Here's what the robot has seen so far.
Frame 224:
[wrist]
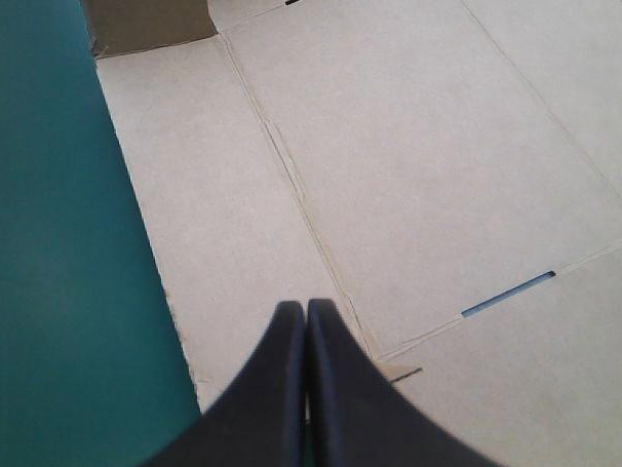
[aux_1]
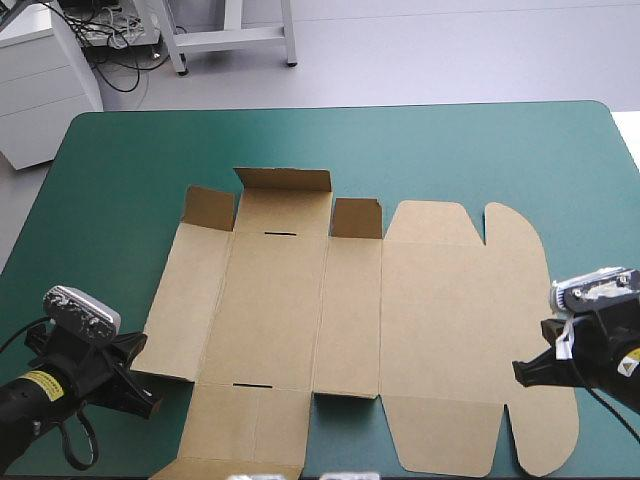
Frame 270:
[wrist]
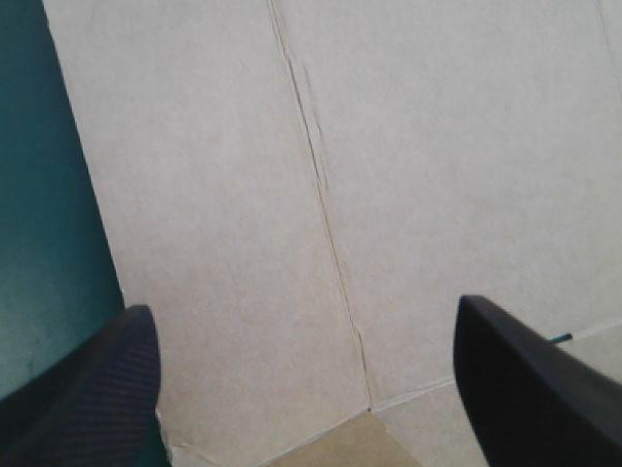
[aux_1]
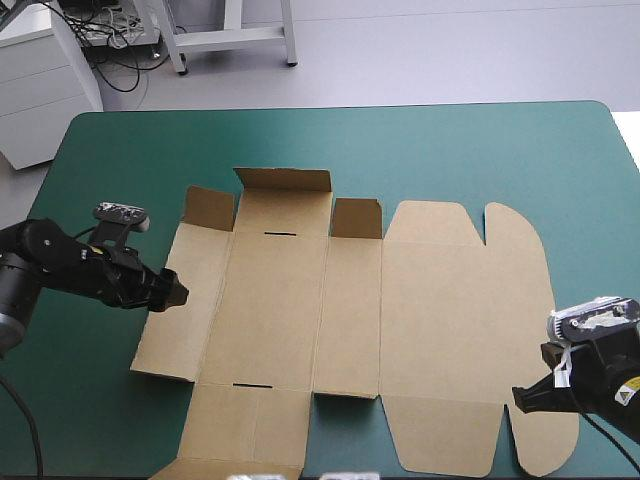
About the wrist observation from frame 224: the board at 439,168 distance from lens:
33.6 cm
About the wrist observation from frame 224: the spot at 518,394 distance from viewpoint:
28.4 cm
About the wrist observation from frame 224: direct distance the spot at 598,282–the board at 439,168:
11.3 cm
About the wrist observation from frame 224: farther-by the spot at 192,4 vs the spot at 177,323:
6.0 cm
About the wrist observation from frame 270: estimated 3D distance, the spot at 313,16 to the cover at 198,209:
11.1 cm
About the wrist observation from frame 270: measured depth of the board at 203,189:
24.1 cm
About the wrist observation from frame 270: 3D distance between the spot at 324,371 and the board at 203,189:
10.8 cm
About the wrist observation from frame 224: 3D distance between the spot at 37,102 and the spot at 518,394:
39.5 cm
